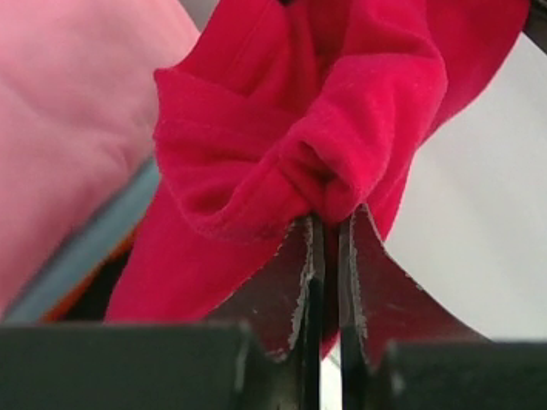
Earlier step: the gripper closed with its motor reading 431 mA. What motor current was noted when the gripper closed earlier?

431 mA

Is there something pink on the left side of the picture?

Yes, there is.

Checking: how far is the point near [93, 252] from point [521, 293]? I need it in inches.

13.5 in.

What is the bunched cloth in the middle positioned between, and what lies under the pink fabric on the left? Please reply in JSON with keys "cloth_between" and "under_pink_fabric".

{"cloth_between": "the gripper's two fingers", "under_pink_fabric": "a grayish-blue strip"}

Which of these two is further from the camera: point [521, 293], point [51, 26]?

Point [521, 293].

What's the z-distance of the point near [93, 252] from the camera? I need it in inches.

10.7 in.

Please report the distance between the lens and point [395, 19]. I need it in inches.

5.7 in.

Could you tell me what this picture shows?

A close-up of a robot gripper's dark fingers pinching a crumpled bright red cloth, with pink fabric on the left and a pale surface on the right.

